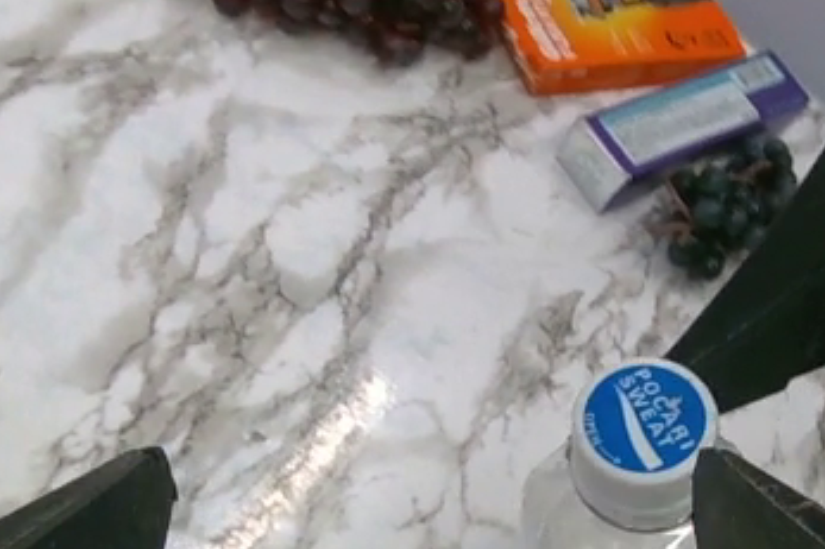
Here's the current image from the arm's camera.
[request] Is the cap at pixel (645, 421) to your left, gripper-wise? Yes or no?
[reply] No.
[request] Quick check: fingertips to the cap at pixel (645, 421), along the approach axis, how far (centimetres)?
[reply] 2.9 centimetres forward.
